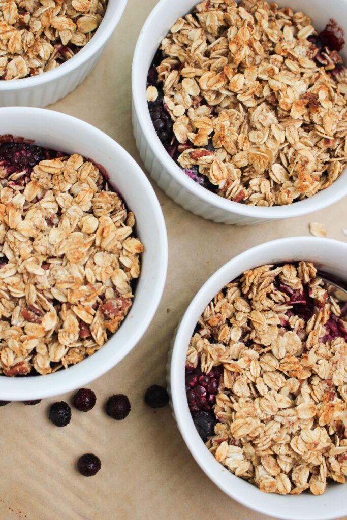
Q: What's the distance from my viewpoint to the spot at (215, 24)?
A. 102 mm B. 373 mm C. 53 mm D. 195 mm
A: B
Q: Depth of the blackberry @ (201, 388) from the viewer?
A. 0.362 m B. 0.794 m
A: A
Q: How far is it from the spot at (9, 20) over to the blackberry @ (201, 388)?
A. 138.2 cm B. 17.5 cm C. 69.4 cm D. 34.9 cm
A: B
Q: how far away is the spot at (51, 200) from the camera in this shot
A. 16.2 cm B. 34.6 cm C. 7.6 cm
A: B
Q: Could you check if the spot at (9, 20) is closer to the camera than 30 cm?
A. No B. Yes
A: A
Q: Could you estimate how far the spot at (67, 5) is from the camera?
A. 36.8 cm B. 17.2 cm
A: A
